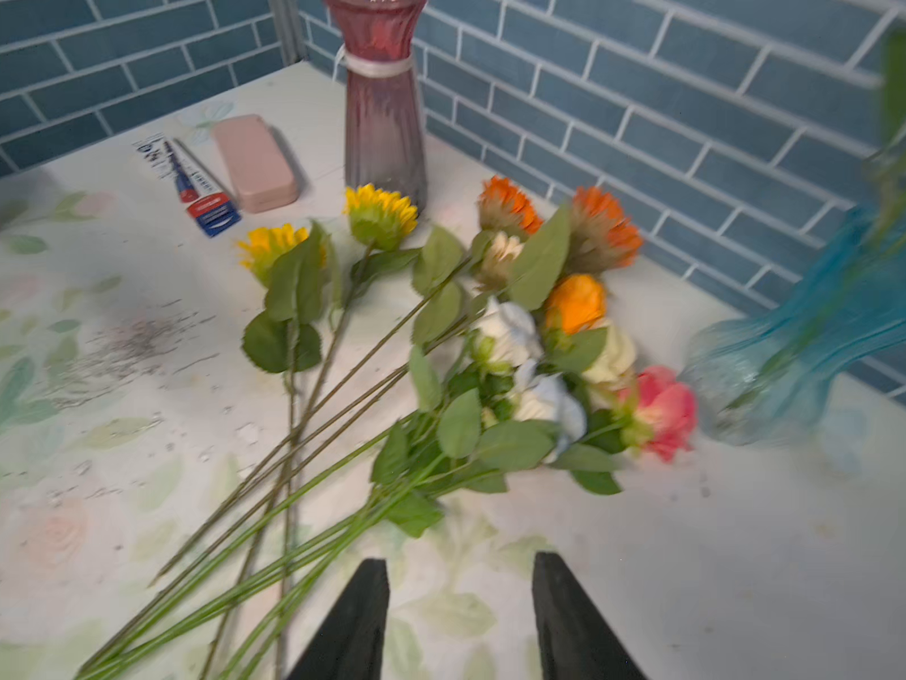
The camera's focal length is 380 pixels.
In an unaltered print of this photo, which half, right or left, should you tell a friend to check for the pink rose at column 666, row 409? Right.
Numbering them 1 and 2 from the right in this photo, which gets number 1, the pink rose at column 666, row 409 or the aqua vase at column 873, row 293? The aqua vase.
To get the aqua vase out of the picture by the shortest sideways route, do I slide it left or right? Right.
